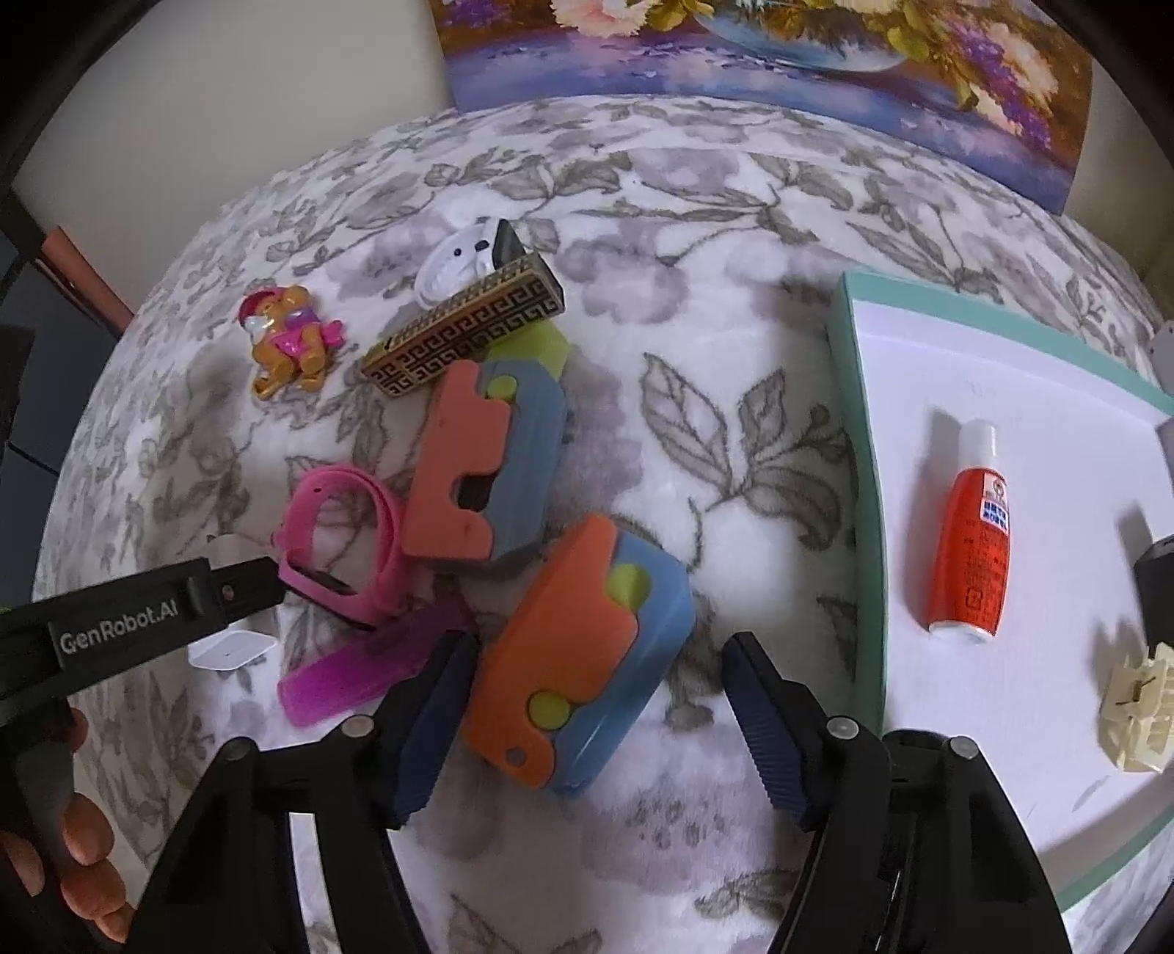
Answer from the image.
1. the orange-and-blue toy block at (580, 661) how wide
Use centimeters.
4.1
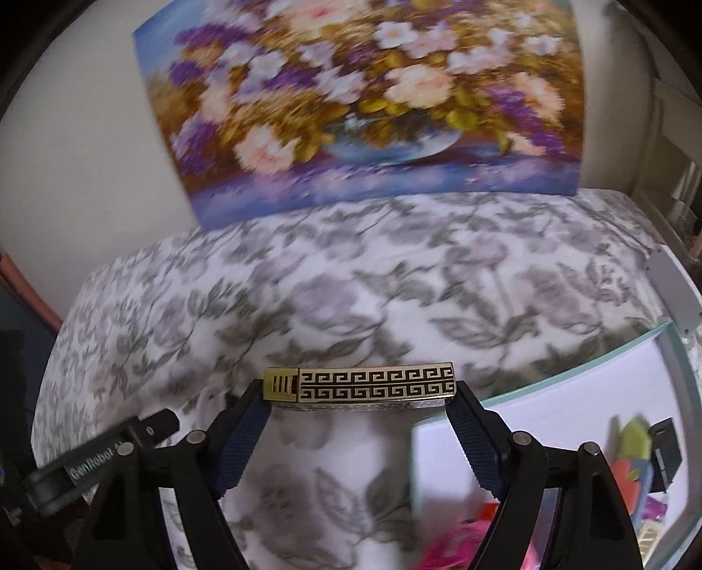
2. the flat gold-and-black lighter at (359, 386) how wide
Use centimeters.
1.7
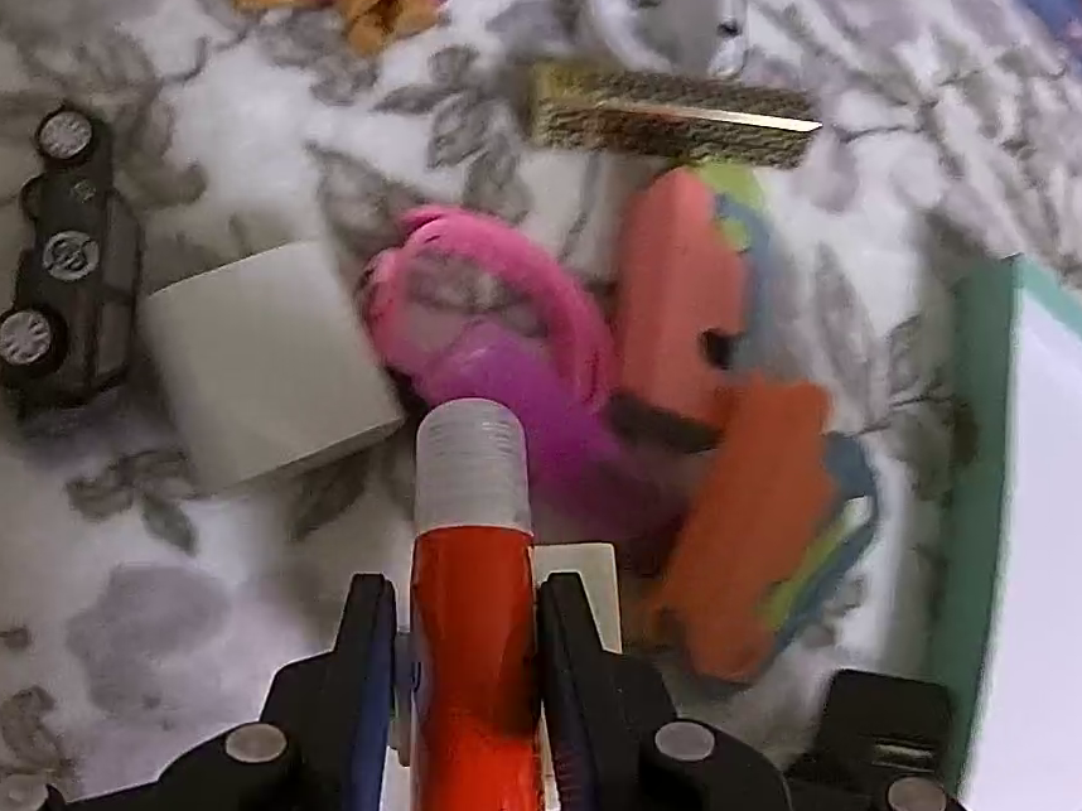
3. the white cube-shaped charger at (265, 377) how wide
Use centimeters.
4.1
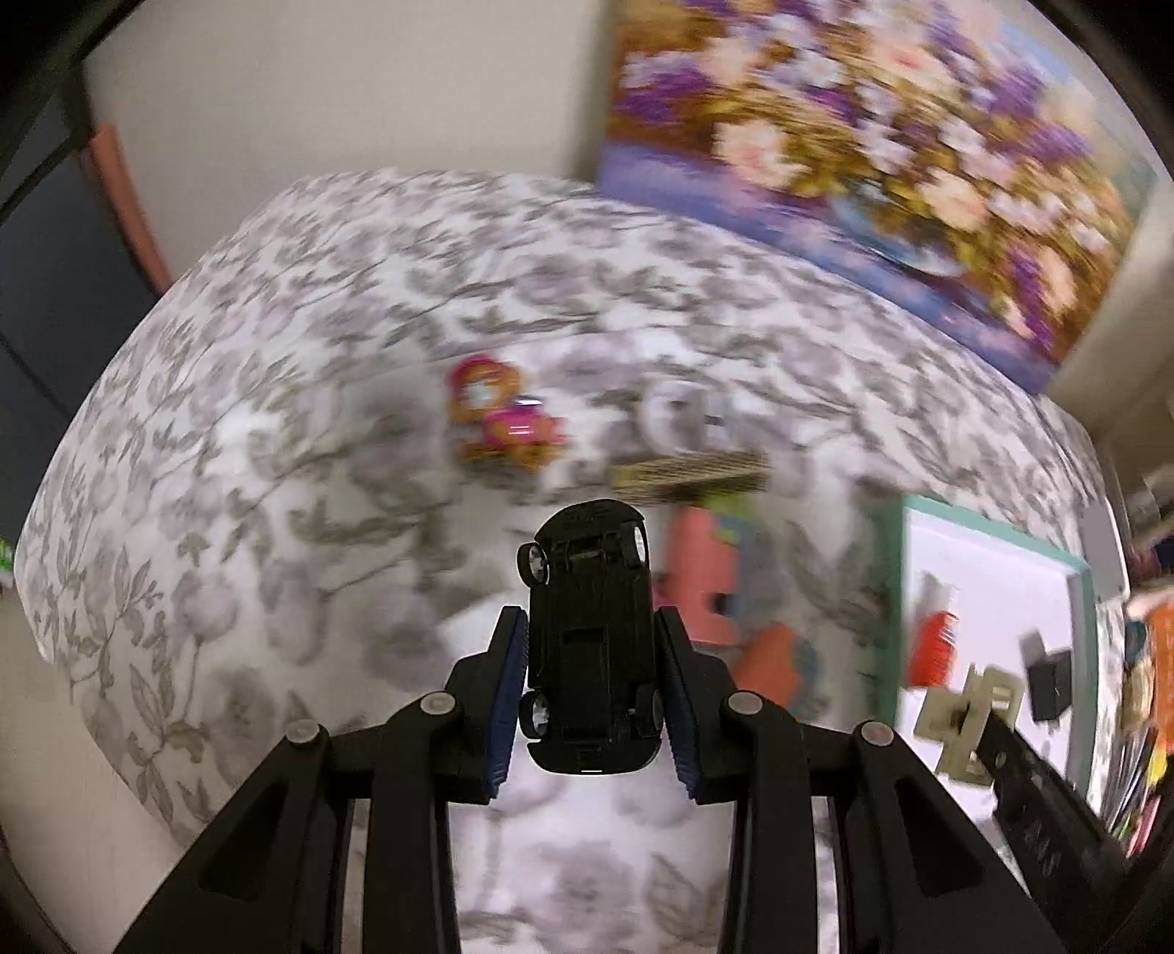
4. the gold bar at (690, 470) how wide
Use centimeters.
2.5
